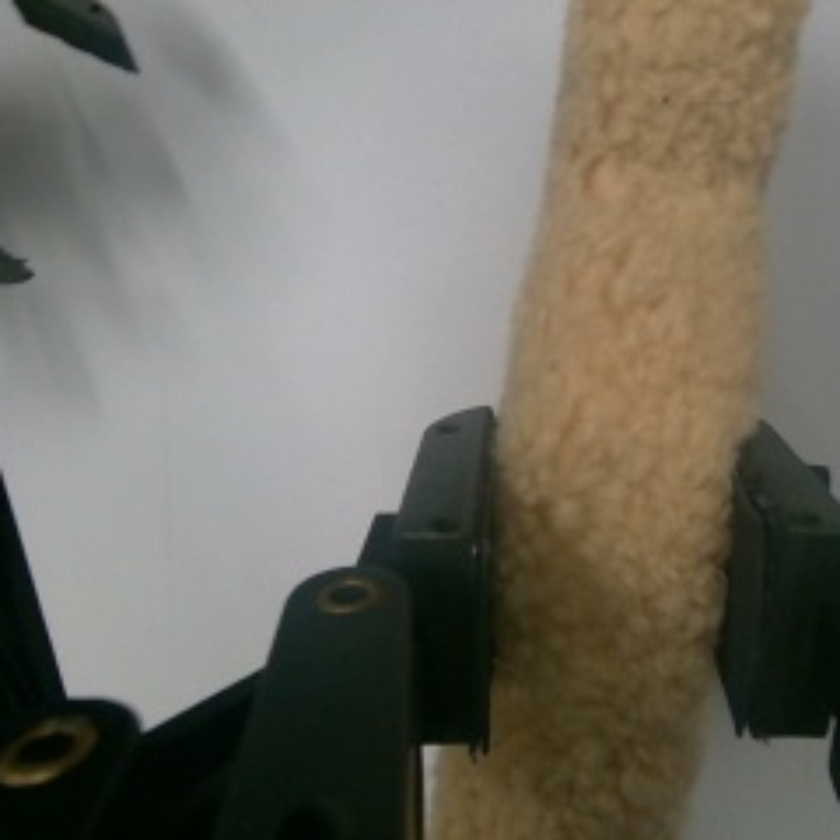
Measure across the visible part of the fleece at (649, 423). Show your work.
Real span ≈ 2.9 cm
Endpoints: (501, 399), (739, 439)
Apparent span = sqrt((739 - 501)^2 + (439 - 399)^2) = 241 px
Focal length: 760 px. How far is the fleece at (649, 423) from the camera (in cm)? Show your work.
Depth = focal length * real span / apparent span = 760 * 2.9 / 241 = 9.1 cm
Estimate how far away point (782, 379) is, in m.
0.21
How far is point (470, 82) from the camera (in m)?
0.27
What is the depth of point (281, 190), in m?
0.28
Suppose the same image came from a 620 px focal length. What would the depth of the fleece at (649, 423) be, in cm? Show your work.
Depth = focal length * real span / apparent span = 620 * 2.9 / 241 = 7.5 cm
